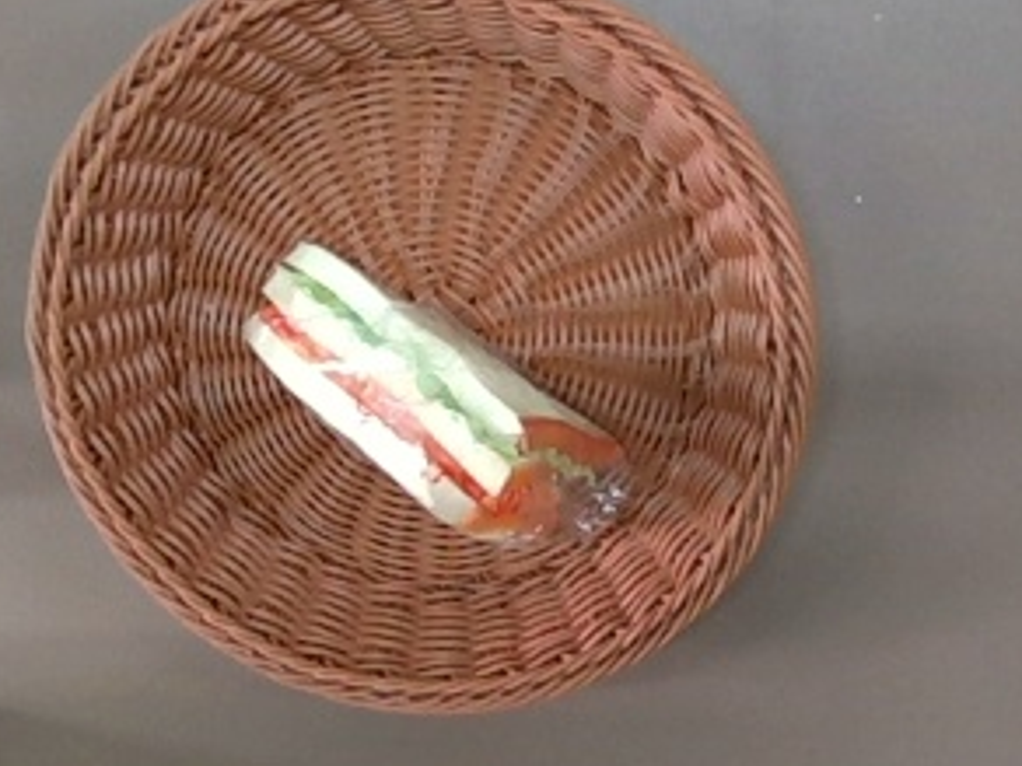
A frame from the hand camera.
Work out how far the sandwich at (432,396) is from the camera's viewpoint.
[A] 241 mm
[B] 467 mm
B

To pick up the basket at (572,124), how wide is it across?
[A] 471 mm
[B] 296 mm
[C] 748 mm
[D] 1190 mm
B

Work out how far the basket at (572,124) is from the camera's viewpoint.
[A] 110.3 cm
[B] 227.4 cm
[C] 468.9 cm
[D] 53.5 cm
D

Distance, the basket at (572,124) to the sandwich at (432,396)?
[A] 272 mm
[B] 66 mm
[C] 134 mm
C

